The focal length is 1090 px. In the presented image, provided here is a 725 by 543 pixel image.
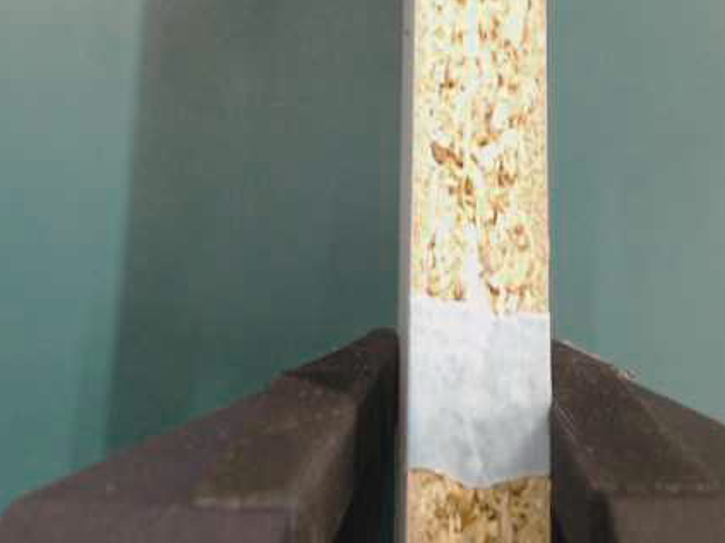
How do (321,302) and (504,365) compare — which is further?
(321,302)

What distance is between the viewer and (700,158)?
0.157m

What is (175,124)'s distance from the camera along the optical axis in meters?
0.156

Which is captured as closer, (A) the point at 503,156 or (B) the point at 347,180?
(A) the point at 503,156

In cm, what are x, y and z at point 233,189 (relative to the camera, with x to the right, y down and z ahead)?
(-1.8, -1.1, 15.4)

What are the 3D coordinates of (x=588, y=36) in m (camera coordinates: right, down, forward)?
(0.033, -0.035, 0.161)

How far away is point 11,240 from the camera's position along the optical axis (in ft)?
0.500

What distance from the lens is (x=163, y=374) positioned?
5.83 inches

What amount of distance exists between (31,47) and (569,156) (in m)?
0.078

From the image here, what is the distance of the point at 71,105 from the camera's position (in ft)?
0.514

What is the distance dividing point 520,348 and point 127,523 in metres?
0.041

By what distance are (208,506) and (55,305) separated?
8.0cm

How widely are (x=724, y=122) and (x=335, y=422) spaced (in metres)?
0.091

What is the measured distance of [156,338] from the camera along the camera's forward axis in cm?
14.9

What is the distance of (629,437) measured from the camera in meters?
0.090

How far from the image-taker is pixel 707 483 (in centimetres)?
7.9

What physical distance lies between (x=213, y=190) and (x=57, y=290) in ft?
0.083

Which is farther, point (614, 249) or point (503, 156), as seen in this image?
point (614, 249)

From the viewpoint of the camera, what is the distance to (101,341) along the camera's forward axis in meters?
0.149

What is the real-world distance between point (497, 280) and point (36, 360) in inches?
2.91

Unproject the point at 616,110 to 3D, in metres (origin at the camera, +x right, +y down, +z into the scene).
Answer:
(0.037, -0.023, 0.158)
